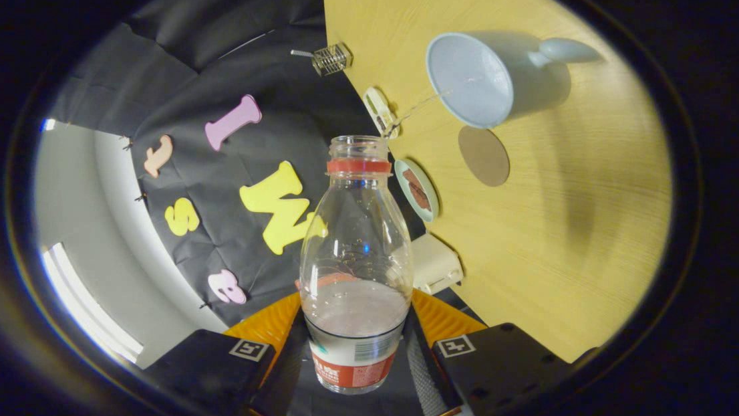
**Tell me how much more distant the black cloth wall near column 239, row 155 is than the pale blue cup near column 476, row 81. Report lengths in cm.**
67.8

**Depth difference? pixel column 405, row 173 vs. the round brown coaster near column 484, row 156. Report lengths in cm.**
33.8

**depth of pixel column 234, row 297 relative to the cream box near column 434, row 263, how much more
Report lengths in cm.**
42.1

